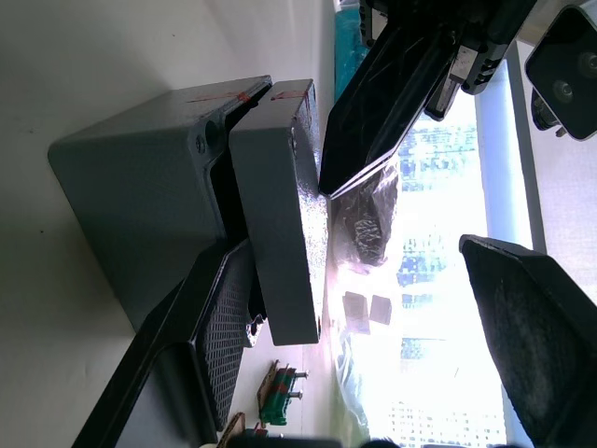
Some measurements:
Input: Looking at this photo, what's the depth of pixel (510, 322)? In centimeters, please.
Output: 7.7 cm.
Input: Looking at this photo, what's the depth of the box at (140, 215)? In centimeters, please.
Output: 9.5 cm.
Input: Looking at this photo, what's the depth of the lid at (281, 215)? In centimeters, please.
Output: 9.3 cm.
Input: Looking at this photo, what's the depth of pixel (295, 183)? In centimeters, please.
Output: 8.9 cm.
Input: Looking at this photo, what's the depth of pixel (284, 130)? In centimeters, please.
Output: 8.4 cm.
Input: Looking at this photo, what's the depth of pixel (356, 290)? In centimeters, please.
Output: 48.5 cm.
